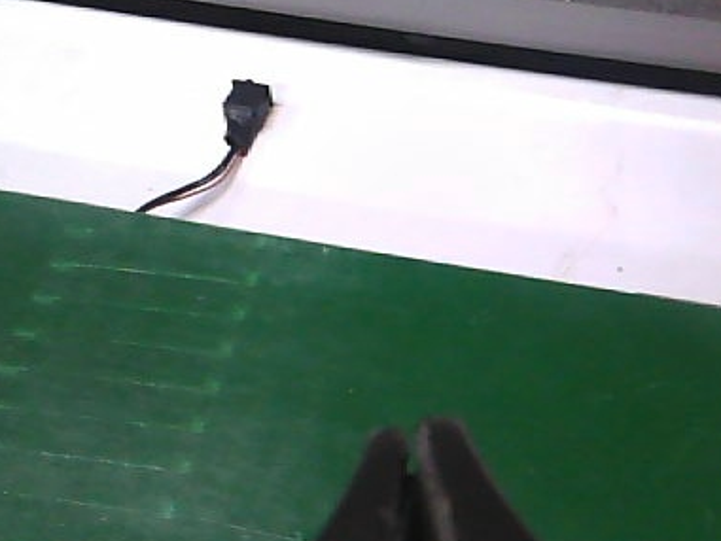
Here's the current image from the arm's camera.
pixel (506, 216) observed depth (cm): 43.3
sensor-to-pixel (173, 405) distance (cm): 31.8
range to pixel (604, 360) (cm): 31.2
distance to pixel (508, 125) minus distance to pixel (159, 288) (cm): 12.0
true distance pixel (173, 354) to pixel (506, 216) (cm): 17.8
